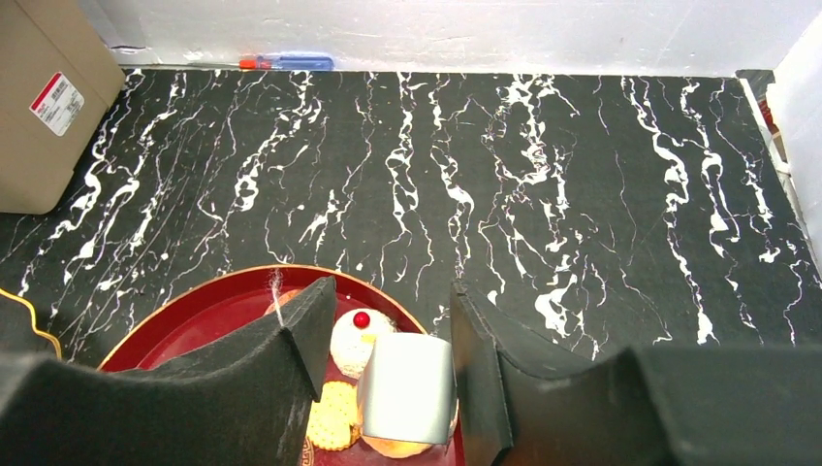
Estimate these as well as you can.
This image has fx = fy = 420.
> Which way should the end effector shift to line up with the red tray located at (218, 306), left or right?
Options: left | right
left
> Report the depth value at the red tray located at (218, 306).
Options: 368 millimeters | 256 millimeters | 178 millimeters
368 millimeters
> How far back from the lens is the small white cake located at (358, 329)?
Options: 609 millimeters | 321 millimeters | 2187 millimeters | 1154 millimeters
321 millimeters
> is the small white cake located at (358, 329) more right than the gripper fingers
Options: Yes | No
No
